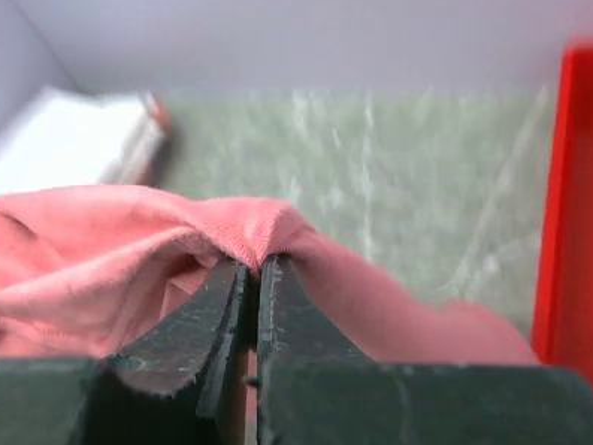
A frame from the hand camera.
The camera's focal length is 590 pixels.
**Question:** Does the camera see pixel <297, 208> from a shorter distance than pixel <300, 91>?
[A] Yes
[B] No
**Answer:** A

**Question:** Of the two, pixel <545, 329> and pixel <235, 165>, which is closest to the camera?
[A] pixel <545, 329>
[B] pixel <235, 165>
**Answer:** A

**Question:** Report the depth value at pixel <281, 226>.
[A] 13.9 centimeters
[B] 33.0 centimeters
[C] 21.4 centimeters
**Answer:** A

**Question:** Give the depth of pixel <42, 120> relative to the camera.
[A] 93.3 centimeters
[B] 43.0 centimeters
**Answer:** A

**Question:** Report the depth value at pixel <303, 55>.
[A] 51.3 centimeters
[B] 86.4 centimeters
**Answer:** B

**Question:** Next, the distance between pixel <303, 55> and pixel <297, 208>.
[A] 95.7 centimeters
[B] 23.9 centimeters
[C] 12.0 centimeters
[D] 47.8 centimeters
**Answer:** B

